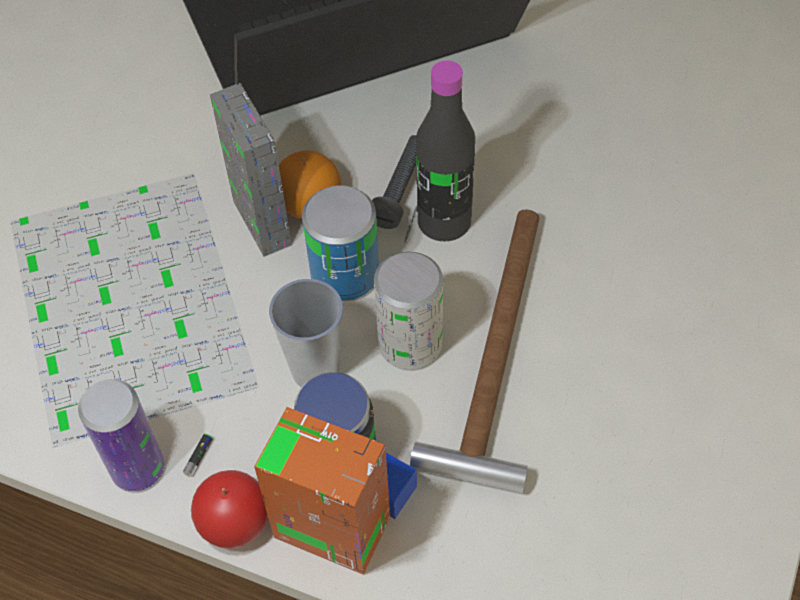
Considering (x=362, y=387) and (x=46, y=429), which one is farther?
(x=46, y=429)

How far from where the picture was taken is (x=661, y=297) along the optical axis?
1262 mm

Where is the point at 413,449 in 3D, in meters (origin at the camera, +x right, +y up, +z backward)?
(0.013, -0.143, -1.141)

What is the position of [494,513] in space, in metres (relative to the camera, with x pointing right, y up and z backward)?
(0.089, -0.202, -1.132)

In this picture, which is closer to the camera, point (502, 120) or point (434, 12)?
point (434, 12)

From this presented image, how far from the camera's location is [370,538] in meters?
1.07

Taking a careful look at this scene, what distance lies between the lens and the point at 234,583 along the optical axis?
2.04 meters

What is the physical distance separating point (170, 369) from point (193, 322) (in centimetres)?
6.0

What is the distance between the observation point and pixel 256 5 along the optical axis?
1.50m

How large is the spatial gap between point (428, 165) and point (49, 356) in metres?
0.44

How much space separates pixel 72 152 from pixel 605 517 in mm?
735

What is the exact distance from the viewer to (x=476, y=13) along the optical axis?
1.36 m

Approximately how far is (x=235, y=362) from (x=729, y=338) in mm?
509

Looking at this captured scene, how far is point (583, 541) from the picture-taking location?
3.657ft

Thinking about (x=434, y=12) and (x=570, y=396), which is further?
(x=434, y=12)

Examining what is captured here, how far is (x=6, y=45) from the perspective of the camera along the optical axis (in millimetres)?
1488

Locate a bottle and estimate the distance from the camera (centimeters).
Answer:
(445,159), 119.2 centimeters

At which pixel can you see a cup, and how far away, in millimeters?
(306,319), 1189 millimeters

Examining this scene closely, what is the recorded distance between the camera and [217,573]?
6.711 ft
